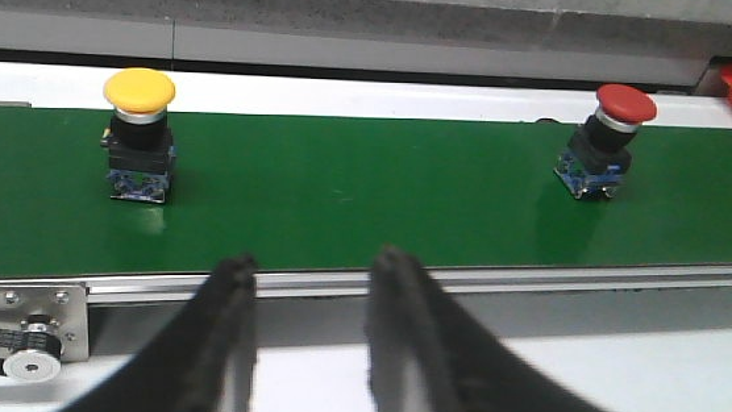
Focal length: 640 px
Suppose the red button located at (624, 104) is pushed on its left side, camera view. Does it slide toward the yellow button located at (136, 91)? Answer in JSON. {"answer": "no"}
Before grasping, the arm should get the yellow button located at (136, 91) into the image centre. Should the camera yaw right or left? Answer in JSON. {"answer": "left"}
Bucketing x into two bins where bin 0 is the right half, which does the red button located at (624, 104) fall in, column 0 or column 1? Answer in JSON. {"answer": "column 0"}
